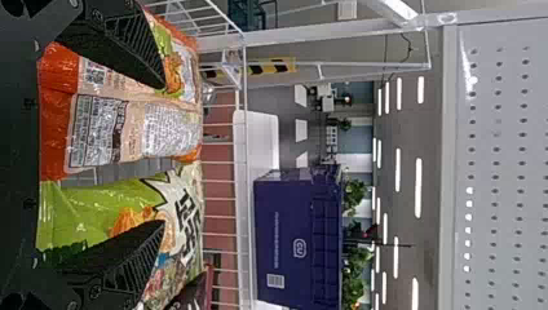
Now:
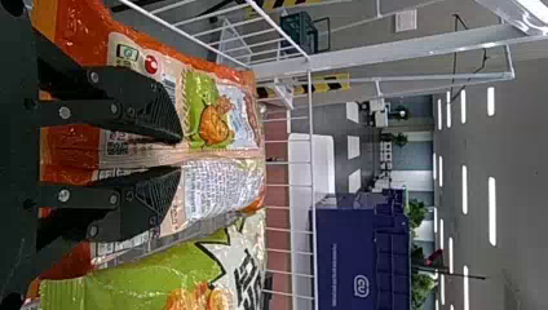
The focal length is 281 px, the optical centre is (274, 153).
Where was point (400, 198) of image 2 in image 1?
[334, 170]
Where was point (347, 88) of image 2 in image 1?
[293, 71]
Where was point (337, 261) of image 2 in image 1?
[279, 228]
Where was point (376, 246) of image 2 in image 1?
[313, 211]
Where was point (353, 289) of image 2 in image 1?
[292, 252]
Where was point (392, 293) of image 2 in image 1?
[325, 252]
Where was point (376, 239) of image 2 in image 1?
[313, 206]
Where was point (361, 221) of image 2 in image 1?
[299, 191]
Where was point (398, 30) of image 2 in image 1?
[340, 18]
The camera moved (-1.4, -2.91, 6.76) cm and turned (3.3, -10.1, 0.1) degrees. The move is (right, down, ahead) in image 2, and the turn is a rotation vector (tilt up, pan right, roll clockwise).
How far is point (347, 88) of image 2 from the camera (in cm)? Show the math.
Same point in image 1: (293, 71)
Lens distortion: small
Corrected for the turn = (293, 71) rotated by (-3.3, 10.1, -0.1) degrees = (343, 86)
Shift in x = 343 - 347 = -4 px, too small to triangulate
Depth by eye ≈ 188.7 cm
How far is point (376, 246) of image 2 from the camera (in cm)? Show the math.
Same point in image 1: (313, 211)
Lens distortion: small
Corrected for the turn = (313, 211) rotated by (-3.3, 10.1, -0.1) degrees = (366, 231)
Shift in y = 231 - 246 = -15 px
Pixels from centre = 231 - 153 = 78 px
Depth = (focal length * move down - pixels from centre * move ahead) / shift = (281 * (-2.91) - 78 * 6.76) / (-15) = (-817.71 - 527.28) / (-15) = -1344.99 / (-15) = 89.7 cm
